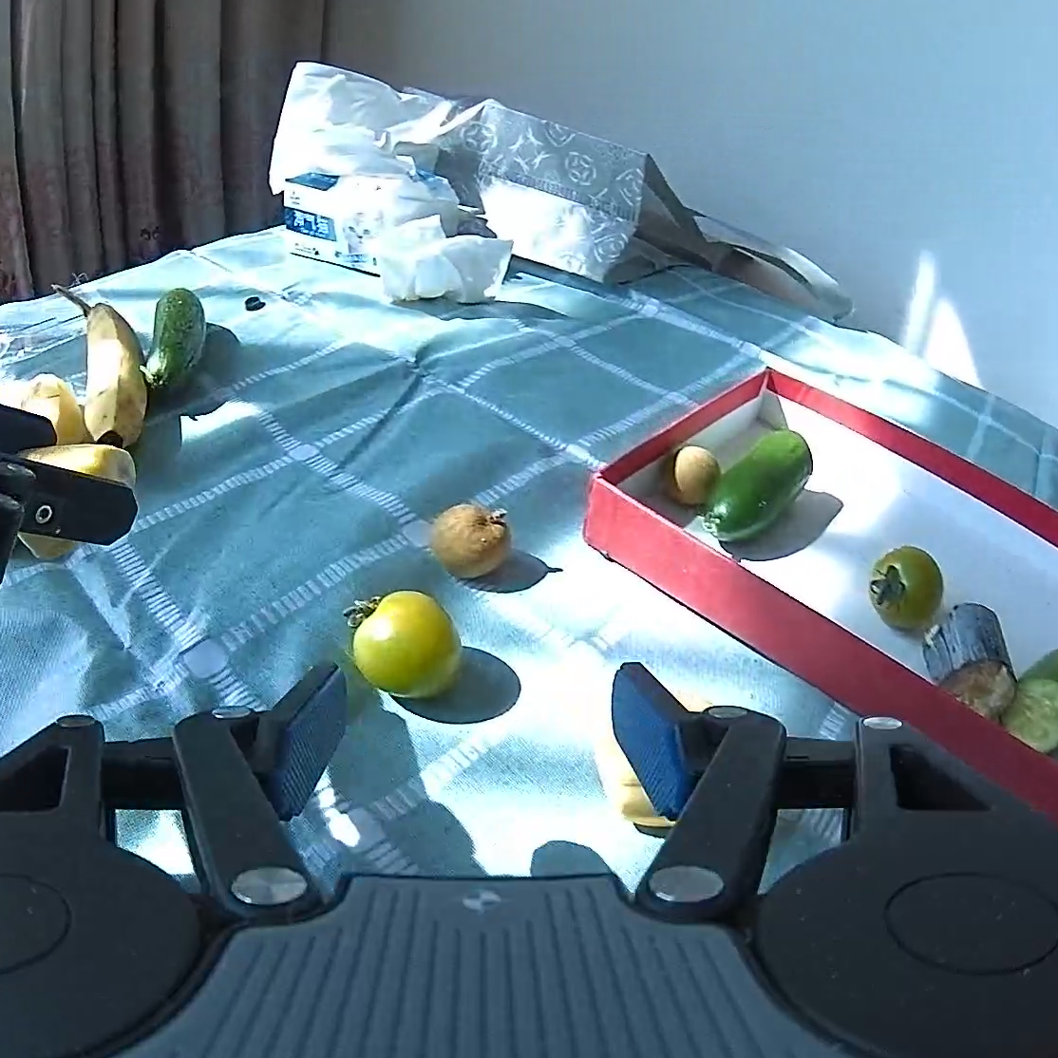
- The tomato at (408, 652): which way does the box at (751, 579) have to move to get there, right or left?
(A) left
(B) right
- A
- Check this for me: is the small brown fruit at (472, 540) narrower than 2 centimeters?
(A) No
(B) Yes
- A
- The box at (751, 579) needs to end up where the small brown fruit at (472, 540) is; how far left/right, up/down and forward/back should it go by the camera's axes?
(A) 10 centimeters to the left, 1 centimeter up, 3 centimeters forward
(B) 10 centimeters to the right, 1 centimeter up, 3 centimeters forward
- A
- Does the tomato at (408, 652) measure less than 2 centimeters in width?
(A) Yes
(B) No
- B
